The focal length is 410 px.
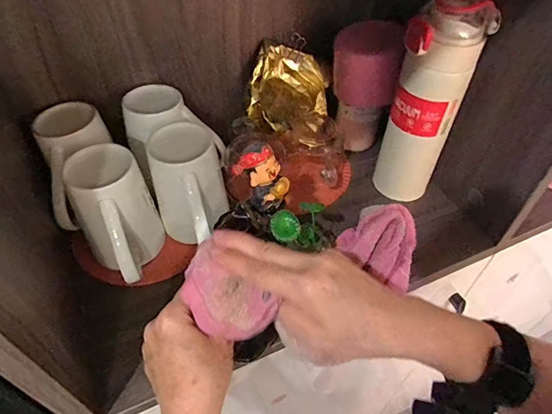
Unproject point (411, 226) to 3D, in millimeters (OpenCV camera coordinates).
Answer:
(148, 21, 454)

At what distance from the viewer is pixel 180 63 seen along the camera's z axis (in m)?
0.48

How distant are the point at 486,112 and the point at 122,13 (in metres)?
0.39

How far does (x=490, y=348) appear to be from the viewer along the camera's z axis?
0.947 ft

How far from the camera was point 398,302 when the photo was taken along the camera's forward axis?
295 mm

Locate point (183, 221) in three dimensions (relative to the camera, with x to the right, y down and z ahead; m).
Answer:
(-0.098, 0.015, 0.438)

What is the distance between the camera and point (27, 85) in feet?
1.35

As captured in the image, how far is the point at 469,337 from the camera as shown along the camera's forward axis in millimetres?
292

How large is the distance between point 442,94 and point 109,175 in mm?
326

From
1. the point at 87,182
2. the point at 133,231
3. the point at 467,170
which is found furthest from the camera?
the point at 467,170

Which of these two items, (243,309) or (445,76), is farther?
(445,76)

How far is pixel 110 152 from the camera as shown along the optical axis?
0.39 meters

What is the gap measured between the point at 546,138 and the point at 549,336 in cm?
133.7

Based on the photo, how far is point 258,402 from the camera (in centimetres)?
110.8

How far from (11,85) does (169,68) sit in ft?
0.52

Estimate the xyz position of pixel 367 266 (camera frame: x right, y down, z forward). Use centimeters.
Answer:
(9.4, 6.2, 42.5)

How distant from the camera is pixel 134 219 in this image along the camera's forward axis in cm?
40.7

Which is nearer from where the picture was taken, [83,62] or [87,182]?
[87,182]

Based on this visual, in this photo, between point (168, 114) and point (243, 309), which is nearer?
point (243, 309)

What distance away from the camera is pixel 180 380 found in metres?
0.30

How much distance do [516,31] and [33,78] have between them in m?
0.46

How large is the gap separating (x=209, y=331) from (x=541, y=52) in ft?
1.19

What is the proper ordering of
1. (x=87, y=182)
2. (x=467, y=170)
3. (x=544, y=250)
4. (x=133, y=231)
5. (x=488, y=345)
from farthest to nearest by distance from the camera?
1. (x=544, y=250)
2. (x=467, y=170)
3. (x=133, y=231)
4. (x=87, y=182)
5. (x=488, y=345)
